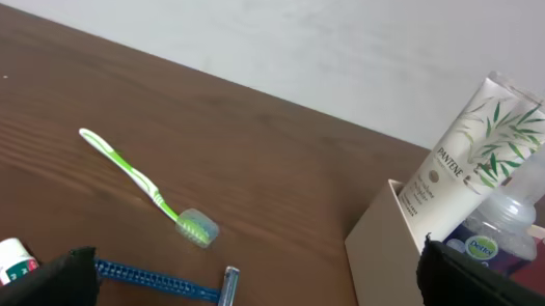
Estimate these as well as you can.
**Question:** how far away is the point at column 4, row 182 from the point at column 518, row 89
Give it in m. Round it. Digits only.
**Answer:** 0.41

**Question:** Find the depth of the point at column 213, row 57. Give it in m. Round it. Digits only.
**Answer:** 0.57

**Question:** What is the distance between the point at column 213, row 57 and the point at column 310, row 51, measured point to point, in m? Round it. Digits only.
**Answer:** 0.17

**Question:** I'm wondering how far the point at column 123, row 142 is from the point at column 223, row 239. Give it in m. Round it. Digits only.
**Answer:** 0.16

**Question:** which one is more distant the point at column 123, row 142 or the point at column 4, row 182
**Answer:** point at column 123, row 142

**Question:** Checking: how far is the point at column 518, row 89 from my camera right now, in m? Round it. Digits only.
**Answer:** 0.25

**Question:** Along the optical axis, what's the offset from the point at column 113, row 179 to the point at column 310, row 51, in m? Round it. Digits only.
**Answer:** 0.25

**Question:** I want to know how far the point at column 223, row 239 is from the camera. Give it in m. Round it. Digits only.
**Answer:** 0.31

